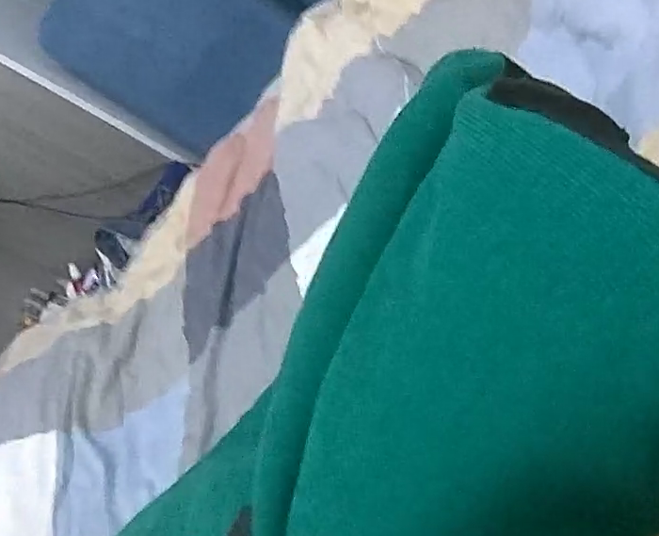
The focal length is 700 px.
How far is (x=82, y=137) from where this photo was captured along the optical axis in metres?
1.714

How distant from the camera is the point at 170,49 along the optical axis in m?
1.573

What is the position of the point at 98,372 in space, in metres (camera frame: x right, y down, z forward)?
(-0.302, 0.131, 0.875)

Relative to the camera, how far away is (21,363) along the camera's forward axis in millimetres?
1067

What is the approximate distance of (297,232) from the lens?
0.644m

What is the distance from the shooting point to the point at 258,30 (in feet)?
5.078

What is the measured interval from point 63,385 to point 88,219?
1.060 metres

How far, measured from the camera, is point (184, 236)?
91.8 cm

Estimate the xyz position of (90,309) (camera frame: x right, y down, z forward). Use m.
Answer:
(-0.377, 0.059, 1.067)

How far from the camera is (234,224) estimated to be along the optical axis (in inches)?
30.56

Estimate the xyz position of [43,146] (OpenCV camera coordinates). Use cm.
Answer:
(-74.0, -33.5, 171.9)

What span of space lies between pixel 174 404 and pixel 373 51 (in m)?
0.403

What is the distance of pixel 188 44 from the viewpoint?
61.72 inches

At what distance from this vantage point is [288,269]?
0.624 m

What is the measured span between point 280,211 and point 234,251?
7.7cm
